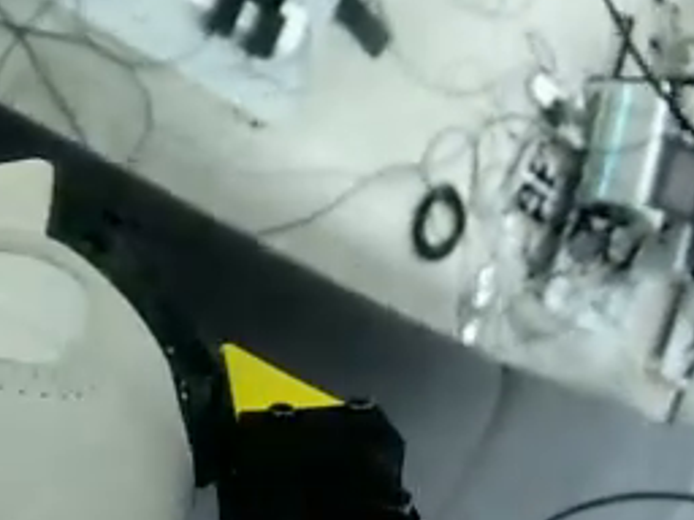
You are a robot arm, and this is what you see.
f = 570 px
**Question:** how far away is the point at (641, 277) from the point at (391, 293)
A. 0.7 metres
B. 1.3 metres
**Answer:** B

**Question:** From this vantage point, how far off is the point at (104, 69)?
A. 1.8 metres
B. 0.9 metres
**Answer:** B

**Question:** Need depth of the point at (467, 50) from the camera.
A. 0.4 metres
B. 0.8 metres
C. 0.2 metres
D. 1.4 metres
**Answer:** D

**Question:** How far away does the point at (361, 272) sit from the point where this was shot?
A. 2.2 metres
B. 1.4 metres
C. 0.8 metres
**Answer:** B

